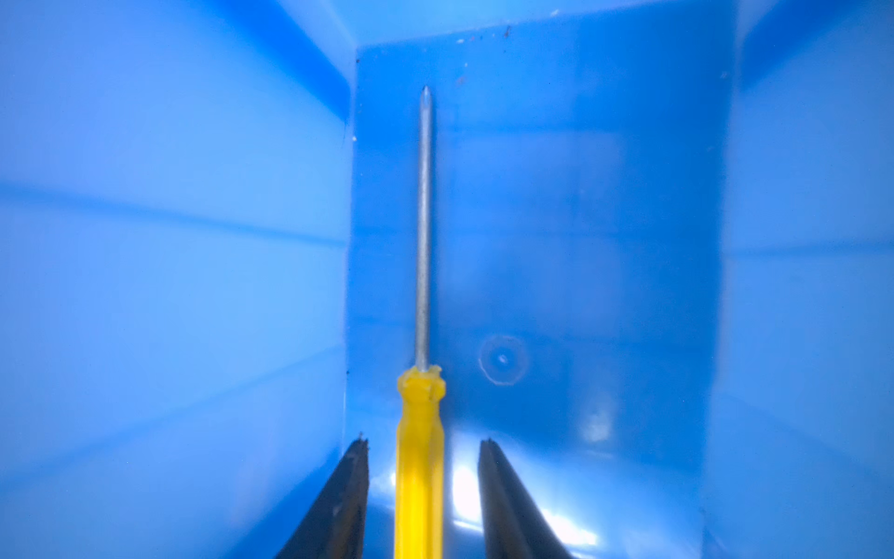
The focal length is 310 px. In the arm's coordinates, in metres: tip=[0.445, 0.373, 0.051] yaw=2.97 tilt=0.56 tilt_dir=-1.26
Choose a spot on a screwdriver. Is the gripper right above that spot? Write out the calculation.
Screwdriver: at (424, 289)
Where the gripper would land: (436, 437)
Offset right in the image: about -0.007 m
Offset up in the image: about 0.046 m
Image right, in the arm's axes = (cos(yaw), sin(yaw)) = (cos(2.97), sin(2.97)) = (-0.985, 0.171)
Image up, in the arm's axes = (-sin(yaw), cos(yaw)) = (-0.171, -0.985)
Move = offset right * image right + offset up * image up = -0.007 * (-0.985, 0.171) + 0.046 * (-0.171, -0.985) = (-0.001, -0.047) m
New position = tip + move = (0.445, 0.373) + (-0.001, -0.047) = (0.444, 0.326) m
Length of the move = sqrt((-0.001)^2 + (-0.047)^2) = 0.047 m
Lined up (within 0.02 m)? 0.047 >= 0.02, so no
